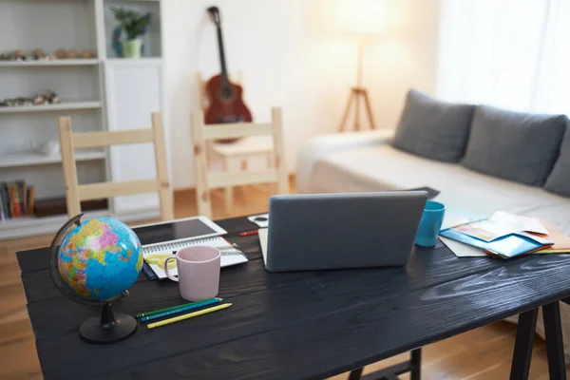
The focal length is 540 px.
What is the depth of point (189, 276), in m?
1.055
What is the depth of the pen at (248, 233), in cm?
142.5
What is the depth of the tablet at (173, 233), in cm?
142.7
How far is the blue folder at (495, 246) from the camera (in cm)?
134.7
